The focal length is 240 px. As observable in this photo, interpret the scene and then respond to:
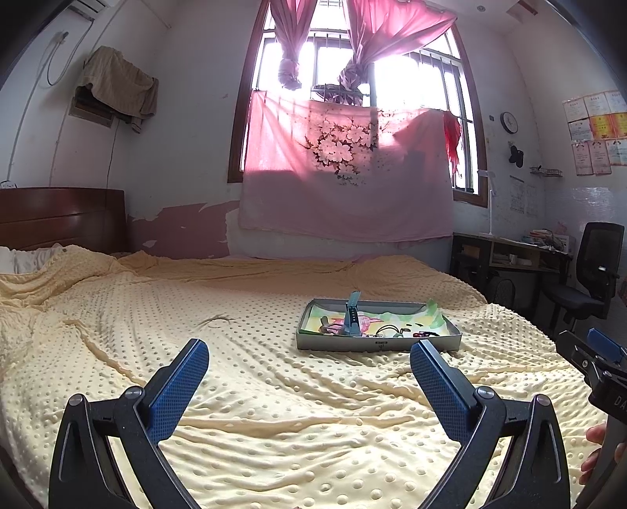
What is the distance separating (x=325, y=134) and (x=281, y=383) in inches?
55.84

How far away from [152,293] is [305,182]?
1034mm

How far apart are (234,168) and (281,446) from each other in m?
1.48

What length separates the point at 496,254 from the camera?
105.7 cm

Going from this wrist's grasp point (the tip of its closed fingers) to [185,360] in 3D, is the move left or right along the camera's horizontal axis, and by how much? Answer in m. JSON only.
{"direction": "left", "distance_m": 0.052}

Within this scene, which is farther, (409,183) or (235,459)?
(409,183)

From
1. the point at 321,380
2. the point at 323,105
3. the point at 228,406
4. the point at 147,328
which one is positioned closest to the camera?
the point at 228,406

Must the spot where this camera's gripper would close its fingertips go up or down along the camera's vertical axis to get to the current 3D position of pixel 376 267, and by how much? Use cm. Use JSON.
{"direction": "up", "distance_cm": 6.5}

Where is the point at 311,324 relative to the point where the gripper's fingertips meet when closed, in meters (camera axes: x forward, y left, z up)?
(0.450, -0.004, -0.091)

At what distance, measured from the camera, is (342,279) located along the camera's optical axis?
1197 millimetres

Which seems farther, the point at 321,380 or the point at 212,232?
the point at 212,232

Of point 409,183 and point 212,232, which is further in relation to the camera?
point 212,232

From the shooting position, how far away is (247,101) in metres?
1.25

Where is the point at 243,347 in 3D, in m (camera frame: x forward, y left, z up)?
(0.440, 0.128, -0.145)

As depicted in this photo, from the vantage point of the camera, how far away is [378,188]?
4.411ft

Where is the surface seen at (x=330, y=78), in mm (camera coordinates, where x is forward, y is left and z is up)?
(1264, -140, 1349)

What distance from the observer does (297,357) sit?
1.397ft

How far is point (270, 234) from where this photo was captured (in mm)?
1435

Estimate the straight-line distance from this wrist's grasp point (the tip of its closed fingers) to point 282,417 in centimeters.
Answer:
18.8

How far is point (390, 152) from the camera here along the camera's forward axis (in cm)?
130.7

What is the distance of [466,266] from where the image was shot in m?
1.25

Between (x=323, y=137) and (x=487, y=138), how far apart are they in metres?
1.27

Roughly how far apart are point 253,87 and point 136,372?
173.3 centimetres

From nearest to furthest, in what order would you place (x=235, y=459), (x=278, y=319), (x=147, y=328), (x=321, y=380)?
(x=235, y=459) < (x=321, y=380) < (x=147, y=328) < (x=278, y=319)

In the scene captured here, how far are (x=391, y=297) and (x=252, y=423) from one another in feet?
2.56

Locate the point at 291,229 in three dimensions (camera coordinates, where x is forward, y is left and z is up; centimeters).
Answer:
(140.9, 11.0, 25.7)

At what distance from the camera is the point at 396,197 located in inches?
52.92
